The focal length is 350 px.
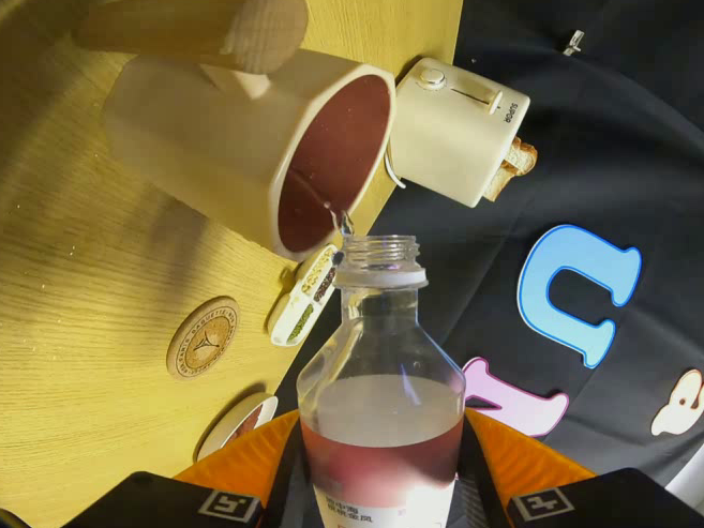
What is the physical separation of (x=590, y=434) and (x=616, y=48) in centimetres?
117.7

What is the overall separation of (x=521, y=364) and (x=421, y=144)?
566 millimetres

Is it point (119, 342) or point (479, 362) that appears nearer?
point (119, 342)

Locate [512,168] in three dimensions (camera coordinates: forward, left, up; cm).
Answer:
(44.3, -22.4, 15.6)

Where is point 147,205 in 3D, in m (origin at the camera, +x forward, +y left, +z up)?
(0.166, 0.113, 0.036)

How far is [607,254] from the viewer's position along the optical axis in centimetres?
67.5

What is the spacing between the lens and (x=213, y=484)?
8.0 cm

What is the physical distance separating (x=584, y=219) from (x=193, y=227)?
81.8 centimetres

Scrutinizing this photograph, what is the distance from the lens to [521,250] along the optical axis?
709 millimetres

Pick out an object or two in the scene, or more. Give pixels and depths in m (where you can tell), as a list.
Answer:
- cream cup [241,150]: 0.078 m
- round wooden coaster [203,336]: 0.263 m
- thick wooden handle [198,25]
- clear plastic bottle [380,370]
- cream toaster [458,131]: 0.380 m
- table [16,220]

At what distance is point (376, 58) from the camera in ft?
1.03

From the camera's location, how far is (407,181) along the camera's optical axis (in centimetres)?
76.6

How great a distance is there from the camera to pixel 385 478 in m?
0.10

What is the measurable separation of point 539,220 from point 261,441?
0.78 metres

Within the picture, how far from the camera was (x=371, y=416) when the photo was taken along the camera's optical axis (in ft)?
0.32

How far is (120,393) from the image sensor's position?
0.614ft

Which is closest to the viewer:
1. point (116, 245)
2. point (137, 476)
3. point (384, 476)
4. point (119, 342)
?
point (137, 476)
